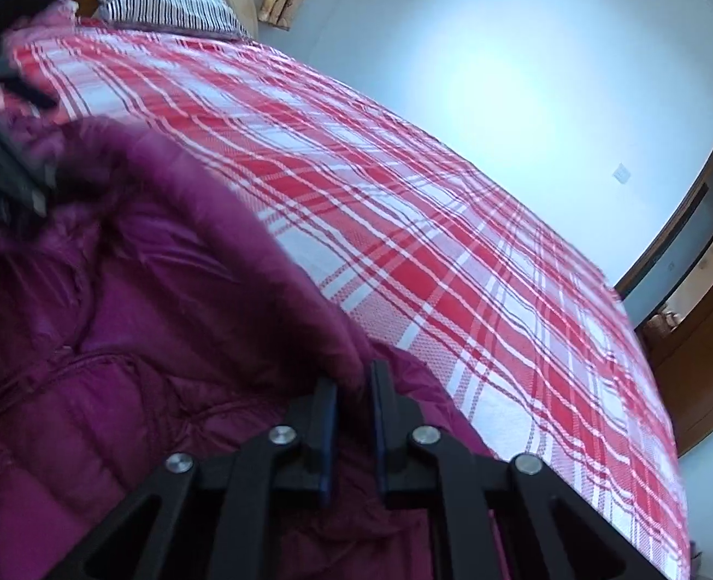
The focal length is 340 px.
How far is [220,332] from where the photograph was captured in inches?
4.53

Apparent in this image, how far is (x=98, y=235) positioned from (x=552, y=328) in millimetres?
386

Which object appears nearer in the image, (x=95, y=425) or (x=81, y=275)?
(x=95, y=425)

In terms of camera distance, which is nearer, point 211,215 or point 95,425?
point 95,425

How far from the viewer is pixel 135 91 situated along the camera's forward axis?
0.279 m

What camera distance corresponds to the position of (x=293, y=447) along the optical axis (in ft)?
0.242

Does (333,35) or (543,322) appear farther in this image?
(333,35)

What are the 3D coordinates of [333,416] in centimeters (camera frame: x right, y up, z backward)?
(-0.6, -3.5, -8.8)

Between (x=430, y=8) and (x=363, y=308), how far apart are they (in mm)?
1801

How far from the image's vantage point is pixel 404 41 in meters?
1.349

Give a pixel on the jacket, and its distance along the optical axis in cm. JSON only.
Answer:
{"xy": [117, 324], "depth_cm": 11.1}

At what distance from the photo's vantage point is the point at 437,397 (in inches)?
4.94

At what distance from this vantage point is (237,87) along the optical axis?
1.402ft

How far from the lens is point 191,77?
388mm

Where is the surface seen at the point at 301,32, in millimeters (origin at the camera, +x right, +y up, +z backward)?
(-293, 1386, -1401)

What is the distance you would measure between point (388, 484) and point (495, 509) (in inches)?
1.14

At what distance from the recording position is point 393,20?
4.299 ft

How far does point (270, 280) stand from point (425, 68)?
5.612 feet
